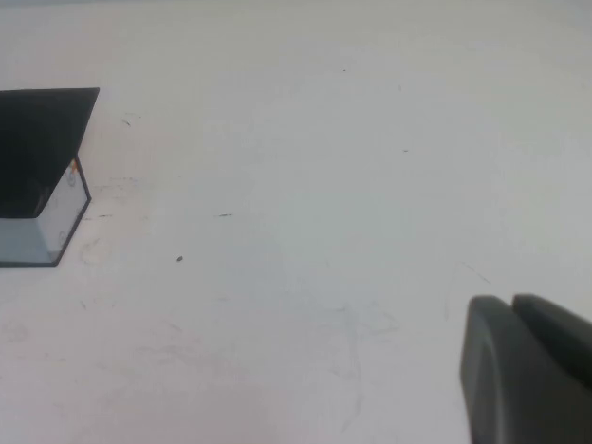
- what is distance of the case @ [38, 175] to the camera
Use centimeters. No need to be exact. Tell me briefly.
- The range from the camera to the case @ [38, 175] is 35 centimeters.
- Does the point at [416, 415] appear deeper in the image than the point at [434, 278]?
- nope
- Determine whether the point at [101, 200] is located at a distance greater than 68 centimeters from the camera.
- nope
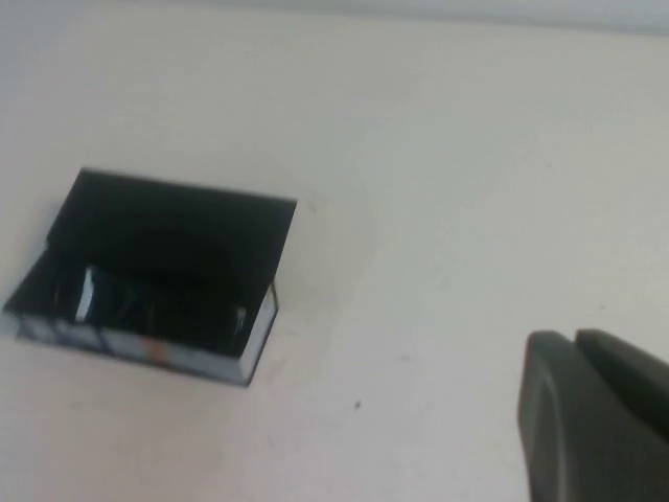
- what is distance of the case @ [262, 323] to the camera
Use centimeters. No need to be exact. Tell me briefly.
- The range from the camera to the case @ [262, 323] is 43 centimeters.
- Does the point at [300, 254] appear deeper in the image than the point at [148, 100]?
- nope
- Determine whether the point at [322, 409] is located at a distance greater than 30 centimeters from the camera.
- yep
